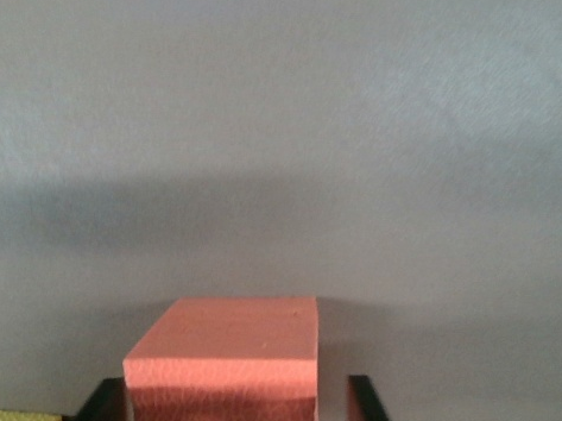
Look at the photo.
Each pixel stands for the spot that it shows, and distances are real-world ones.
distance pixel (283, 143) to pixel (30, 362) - 15 centimeters
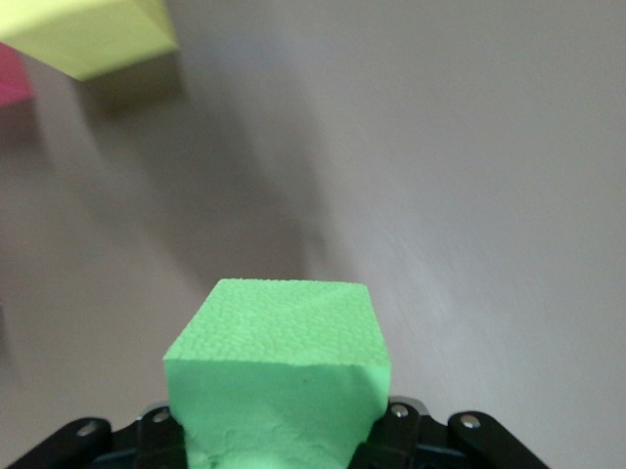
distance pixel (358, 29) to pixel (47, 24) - 15 centimeters
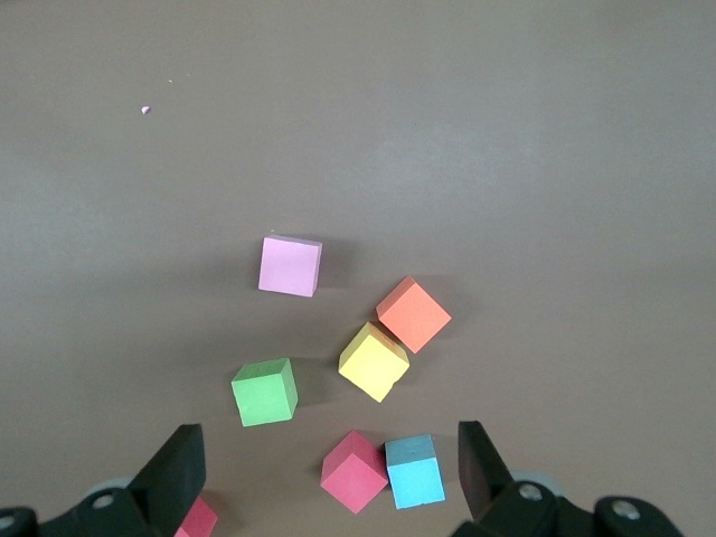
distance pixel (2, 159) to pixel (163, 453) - 58 centimeters
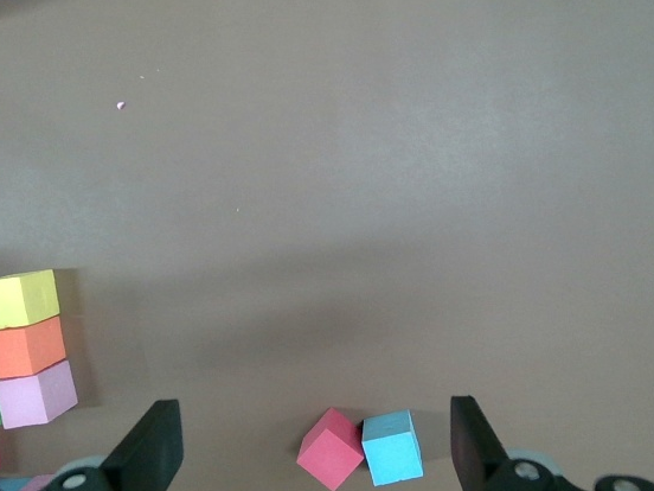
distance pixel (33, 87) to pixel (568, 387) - 80 centimeters
